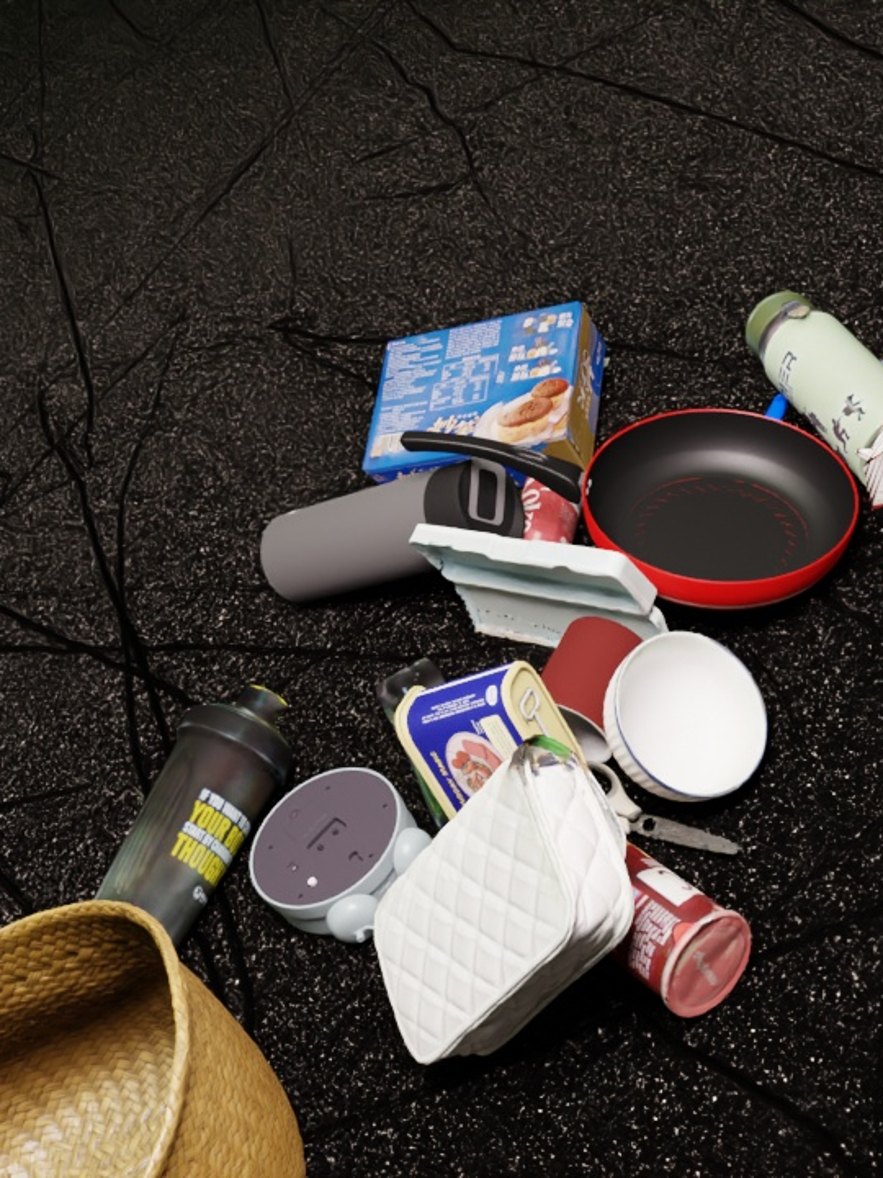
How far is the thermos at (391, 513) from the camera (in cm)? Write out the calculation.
Edges: (262, 571), (517, 493)
True span across the view: about 22.7 cm
Apparent span = sqrt((517 - 262)^2 + (571 - 493)^2) = 267 px
Focal length: about 1500 px
Distance = focal length * true span / apparent span = 1500 * 22.7 / 267 = 127.5 cm
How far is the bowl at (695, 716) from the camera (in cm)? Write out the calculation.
Edges: (686, 631), (686, 802)
True span across the view: about 11.9 cm
Apparent span = 802 - 631 = 171 px
Distance = focal length * true span / apparent span = 1500 * 11.9 / 171 = 104.4 cm
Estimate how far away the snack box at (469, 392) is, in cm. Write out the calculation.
Edges: (374, 400), (603, 382)
True span across the view: about 21.2 cm
Apparent span = sqrt((603 - 374)^2 + (400 - 382)^2) = 230 px
Distance = focal length * true span / apparent span = 1500 * 21.2 / 230 = 138.3 cm
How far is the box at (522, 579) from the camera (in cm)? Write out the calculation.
Edges: (429, 562), (657, 593)
True span across the view: about 17.6 cm
Apparent span = sqrt((657 - 429)^2 + (593 - 562)^2) = 230 px
Distance = focal length * true span / apparent span = 1500 * 17.6 / 230 = 114.8 cm
